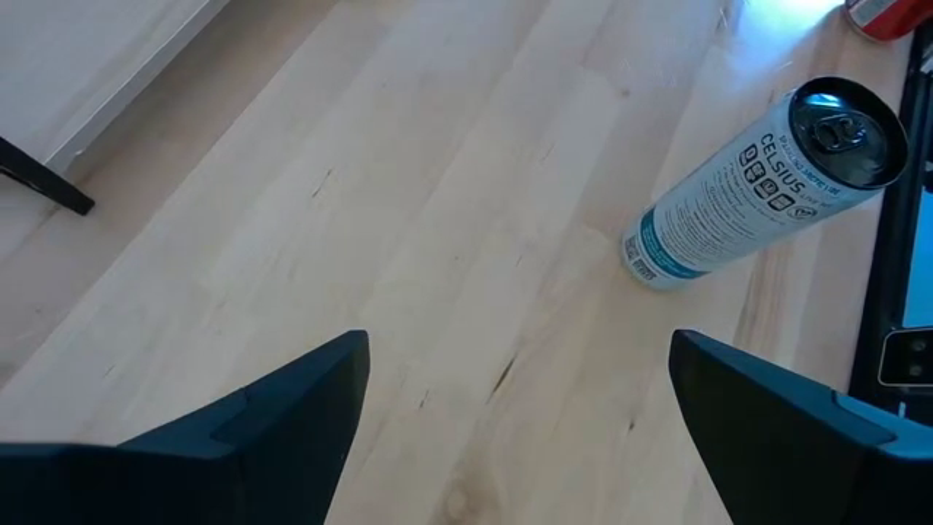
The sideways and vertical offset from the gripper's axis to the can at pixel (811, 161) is 12.8 centimeters right and 3.1 centimeters up.
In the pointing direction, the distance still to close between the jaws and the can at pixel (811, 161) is 9.8 centimeters.
